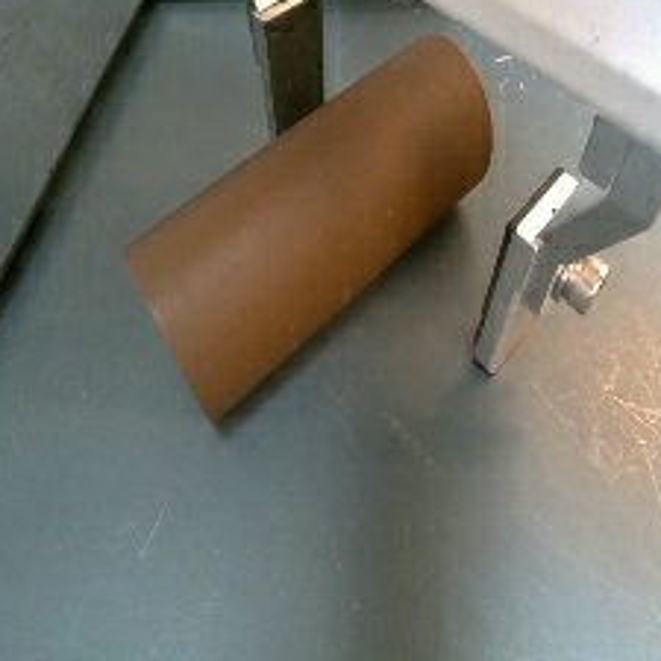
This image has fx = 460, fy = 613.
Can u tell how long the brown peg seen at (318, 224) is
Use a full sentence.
The longest visible dimension of the brown peg seen at (318, 224) is 9.9 centimeters.
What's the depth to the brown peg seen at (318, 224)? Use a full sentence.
The camera is separated from the brown peg seen at (318, 224) by 11.3 centimeters.
